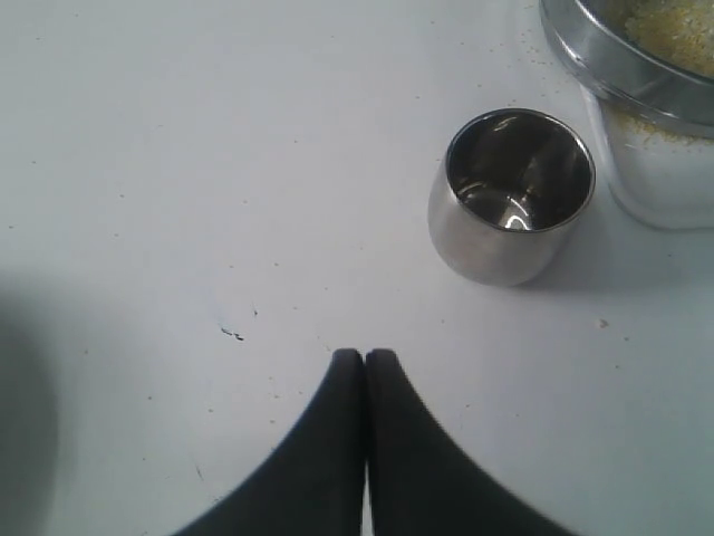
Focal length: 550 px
Judging by eye, the surface at (656, 132) is 349 mm from the camera.
In this image, the depth of the surface at (329, 333) is roughly 298 mm.
The surface at (462, 55) lies at roughly 381 mm from the camera.
From the lens, the surface at (55, 75) is about 380 mm away.
Along the camera's viewing axis, the surface at (710, 135) is 339 mm out.
The range from the camera to the surface at (586, 276) is 311 mm.
